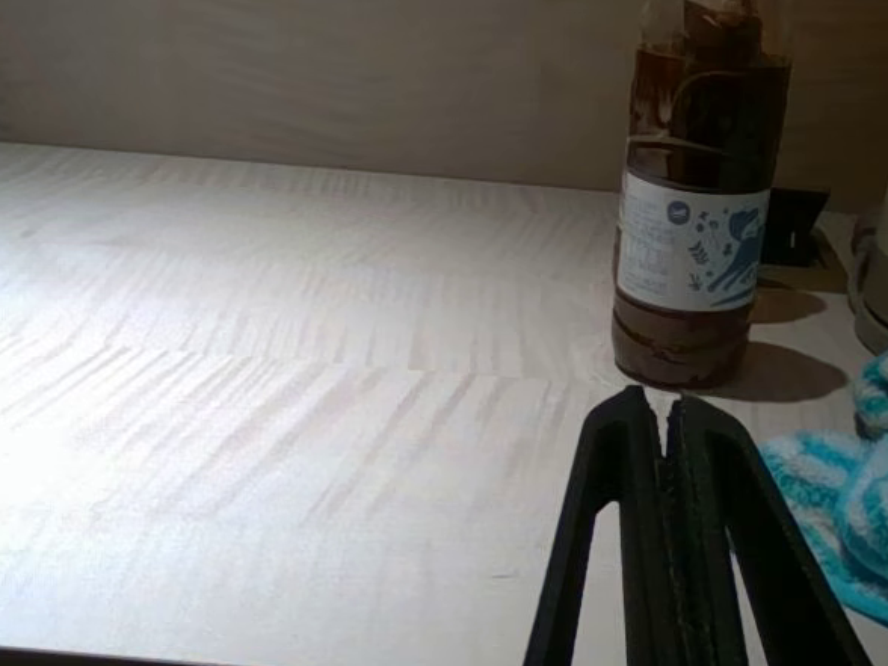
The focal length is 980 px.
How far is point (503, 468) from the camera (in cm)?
38.4
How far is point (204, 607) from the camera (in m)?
0.30
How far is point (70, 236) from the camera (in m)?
0.57
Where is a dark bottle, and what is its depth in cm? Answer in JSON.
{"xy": [713, 55], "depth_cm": 38.6}
